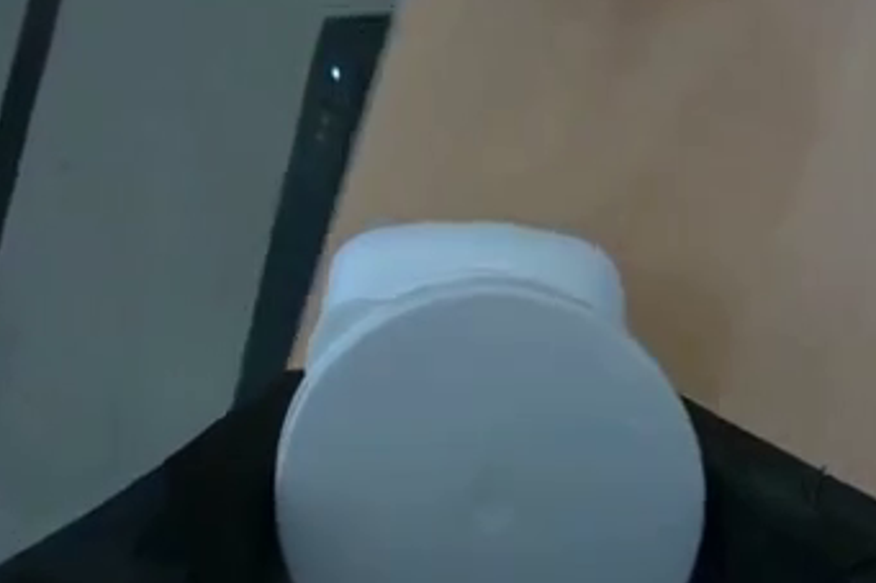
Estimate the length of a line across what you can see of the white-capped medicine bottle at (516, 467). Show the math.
Actual size ≈ 3.9 cm
Edge pixels: (276, 467), (702, 467)
Size in the image = 702 - 276 = 426 px
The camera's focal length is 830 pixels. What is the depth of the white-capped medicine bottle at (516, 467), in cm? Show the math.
Depth = focal length · actual size / size in the image = 830 · 3.9 / 426 = 7.6 cm
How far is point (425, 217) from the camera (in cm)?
15.4
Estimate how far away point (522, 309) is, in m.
0.07
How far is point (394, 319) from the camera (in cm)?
7.5
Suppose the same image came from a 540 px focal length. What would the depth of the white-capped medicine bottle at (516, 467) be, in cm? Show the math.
Depth = focal length · actual size / size in the image = 540 · 3.9 / 426 = 4.9 cm
